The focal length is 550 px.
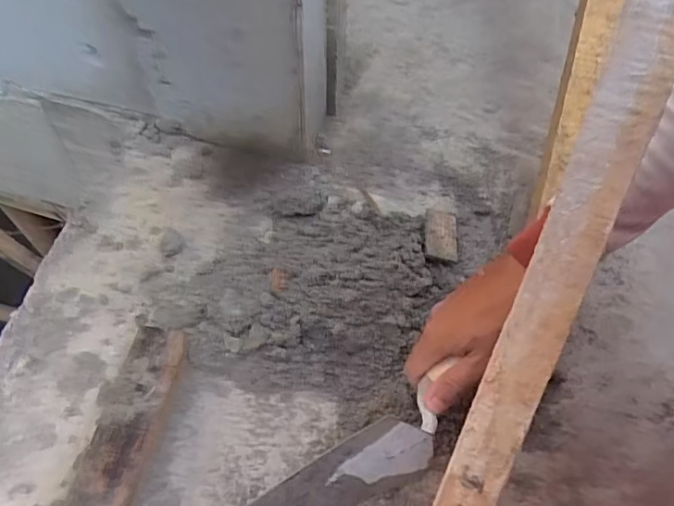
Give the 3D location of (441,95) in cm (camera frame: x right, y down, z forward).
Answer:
(14.5, -21.9, 76.2)

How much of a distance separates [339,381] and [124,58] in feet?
1.425

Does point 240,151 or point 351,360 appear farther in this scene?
point 240,151

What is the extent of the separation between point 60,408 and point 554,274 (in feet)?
1.555

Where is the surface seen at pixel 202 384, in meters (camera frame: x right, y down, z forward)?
(-0.135, 0.131, 0.548)

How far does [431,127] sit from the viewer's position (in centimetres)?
73.3

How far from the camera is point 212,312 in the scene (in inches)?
22.04

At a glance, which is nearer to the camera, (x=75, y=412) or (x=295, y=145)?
(x=75, y=412)

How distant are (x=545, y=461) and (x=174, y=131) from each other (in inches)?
22.40

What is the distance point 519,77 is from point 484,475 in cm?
60.1

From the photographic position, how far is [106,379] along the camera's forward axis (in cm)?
54.8

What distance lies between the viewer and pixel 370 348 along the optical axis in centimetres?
54.9

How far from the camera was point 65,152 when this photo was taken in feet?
2.662

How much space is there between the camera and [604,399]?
546 millimetres

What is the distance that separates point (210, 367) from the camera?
0.546 m

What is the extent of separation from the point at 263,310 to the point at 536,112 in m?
0.465

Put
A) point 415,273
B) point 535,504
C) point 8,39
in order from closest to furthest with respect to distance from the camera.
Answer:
point 535,504 → point 415,273 → point 8,39

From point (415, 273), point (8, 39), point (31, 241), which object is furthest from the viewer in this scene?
point (31, 241)

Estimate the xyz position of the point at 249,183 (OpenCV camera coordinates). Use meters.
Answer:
(-0.107, -0.084, 0.668)

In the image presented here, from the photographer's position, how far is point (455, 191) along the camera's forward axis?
67.3 cm

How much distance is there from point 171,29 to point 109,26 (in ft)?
0.249

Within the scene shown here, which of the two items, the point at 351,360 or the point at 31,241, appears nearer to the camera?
the point at 351,360

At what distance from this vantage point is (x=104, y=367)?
1.820ft
